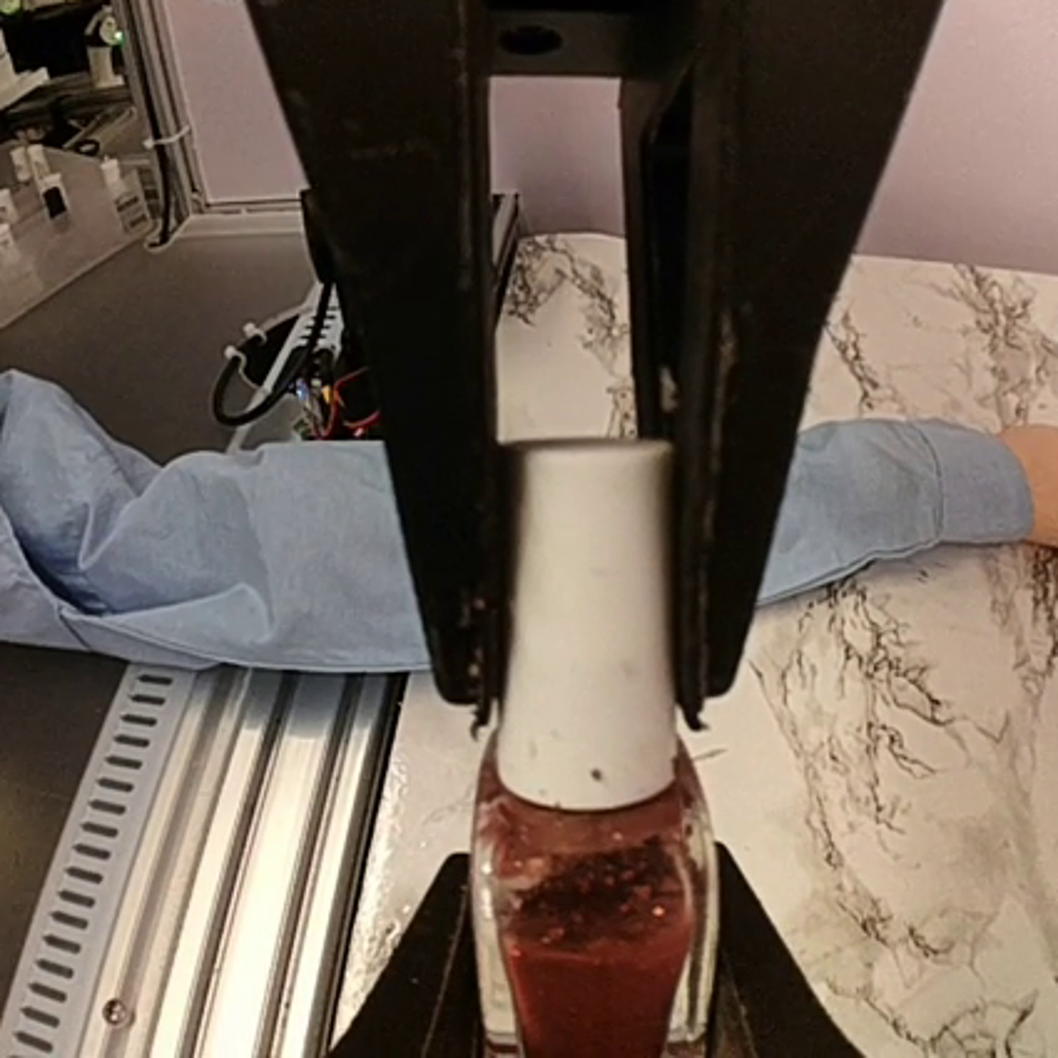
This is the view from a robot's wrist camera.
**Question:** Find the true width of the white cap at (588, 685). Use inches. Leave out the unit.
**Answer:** 0.5

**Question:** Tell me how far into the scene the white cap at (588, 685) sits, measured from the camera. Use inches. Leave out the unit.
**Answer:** 2.6

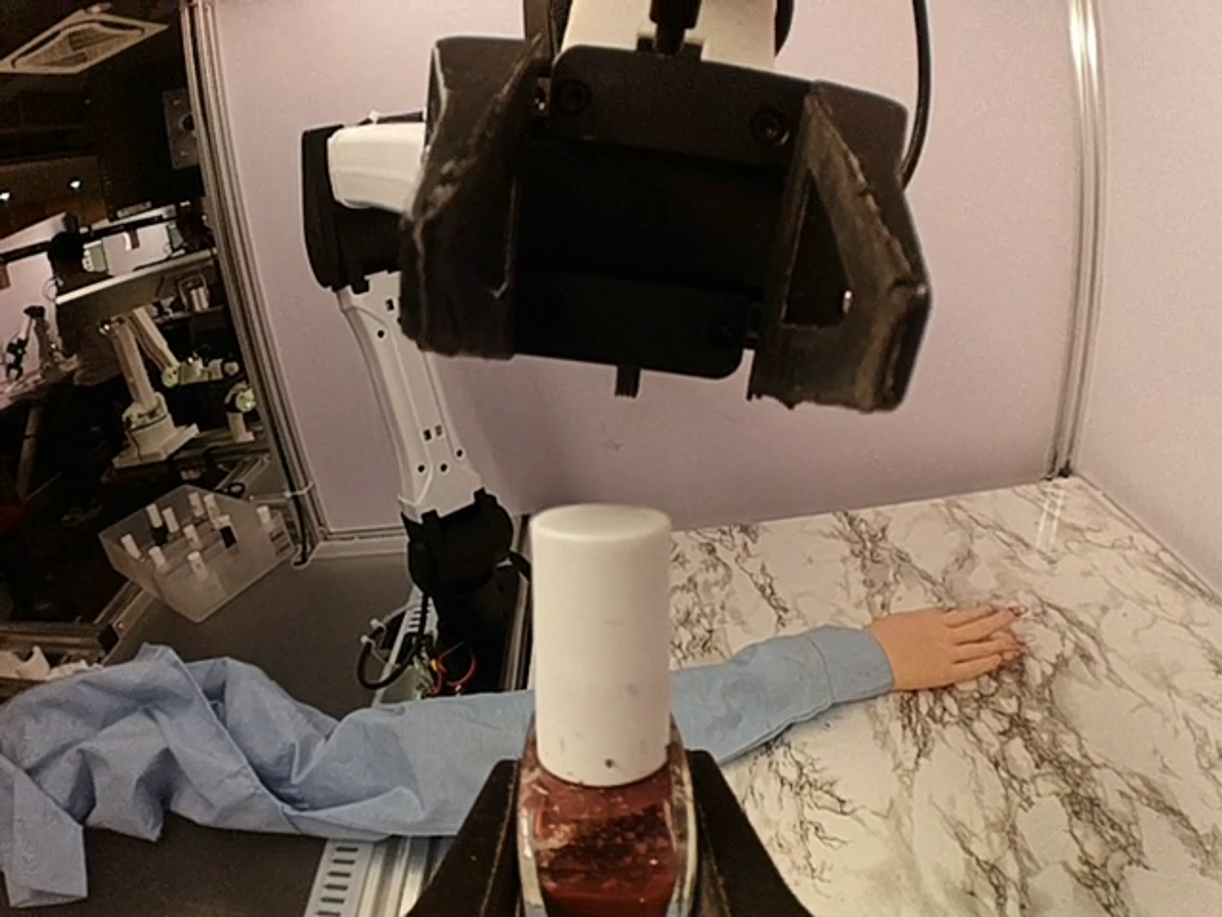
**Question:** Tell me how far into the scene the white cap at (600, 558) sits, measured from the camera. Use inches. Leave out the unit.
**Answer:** 2.6

